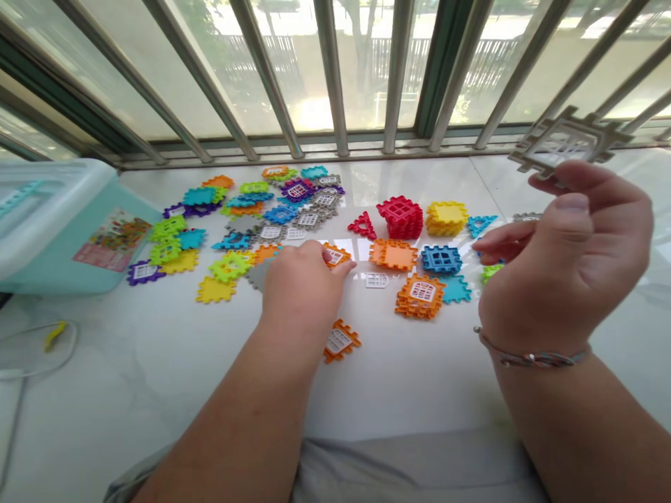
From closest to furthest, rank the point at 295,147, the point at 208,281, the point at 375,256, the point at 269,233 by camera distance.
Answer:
the point at 375,256, the point at 208,281, the point at 269,233, the point at 295,147

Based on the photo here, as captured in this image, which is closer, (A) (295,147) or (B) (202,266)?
(B) (202,266)

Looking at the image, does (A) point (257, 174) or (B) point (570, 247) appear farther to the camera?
(A) point (257, 174)

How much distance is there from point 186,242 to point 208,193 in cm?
12.8

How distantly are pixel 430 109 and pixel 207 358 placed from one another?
0.67m

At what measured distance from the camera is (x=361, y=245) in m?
0.35

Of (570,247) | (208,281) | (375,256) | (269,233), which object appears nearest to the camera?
(570,247)

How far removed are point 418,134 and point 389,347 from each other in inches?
22.36

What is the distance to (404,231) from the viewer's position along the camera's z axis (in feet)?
1.04

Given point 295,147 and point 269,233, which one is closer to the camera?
point 269,233

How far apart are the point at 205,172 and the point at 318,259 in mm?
455

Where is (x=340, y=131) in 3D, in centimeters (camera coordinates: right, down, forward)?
(1.3, -30.6, 42.7)

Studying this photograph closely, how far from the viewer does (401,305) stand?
272 mm

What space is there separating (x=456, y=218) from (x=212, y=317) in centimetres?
39.5

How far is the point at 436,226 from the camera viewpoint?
1.068ft

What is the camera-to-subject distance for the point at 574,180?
4.64 inches

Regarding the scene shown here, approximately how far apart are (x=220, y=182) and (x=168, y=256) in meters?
0.22

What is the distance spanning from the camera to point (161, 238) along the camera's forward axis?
0.40m

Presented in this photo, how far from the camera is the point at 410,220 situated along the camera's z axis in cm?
29.4

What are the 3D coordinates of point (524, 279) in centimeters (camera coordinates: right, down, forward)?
(10.8, 2.1, 11.1)

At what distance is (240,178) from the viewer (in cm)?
49.5

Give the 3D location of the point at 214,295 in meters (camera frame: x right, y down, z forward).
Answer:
(-0.170, 0.084, 0.333)

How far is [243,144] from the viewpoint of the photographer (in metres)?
0.46
